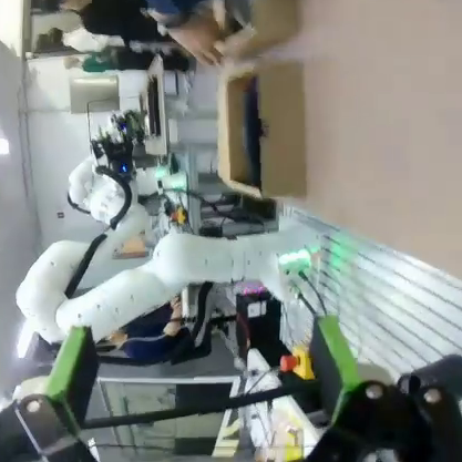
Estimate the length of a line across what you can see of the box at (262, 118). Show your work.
Actual span ≈ 22.7 cm
Edge pixels: (262, 62), (262, 196)
Span in pixels = 196 − 62 = 134 px
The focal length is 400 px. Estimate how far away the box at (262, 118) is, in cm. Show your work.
Distance from the camera = focal length × actual span / span in pixels = 400 × 22.7 / 134 = 67.8 cm
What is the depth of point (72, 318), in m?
0.870
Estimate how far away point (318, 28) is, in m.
0.559
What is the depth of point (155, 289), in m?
0.909
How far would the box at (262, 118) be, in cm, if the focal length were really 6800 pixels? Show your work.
Distance from the camera = focal length × actual span / span in pixels = 6800 × 22.7 / 134 = 1151.9 cm
